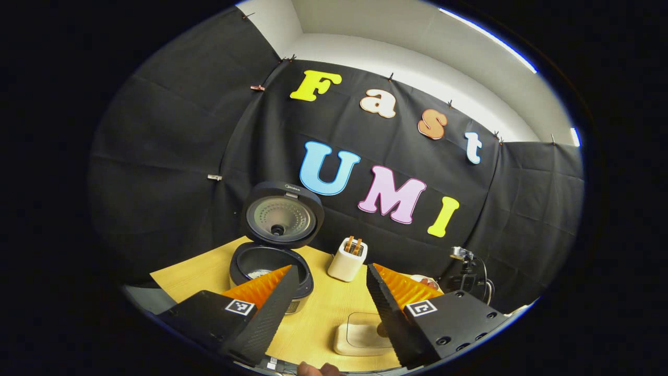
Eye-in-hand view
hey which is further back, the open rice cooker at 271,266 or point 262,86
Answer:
Point 262,86
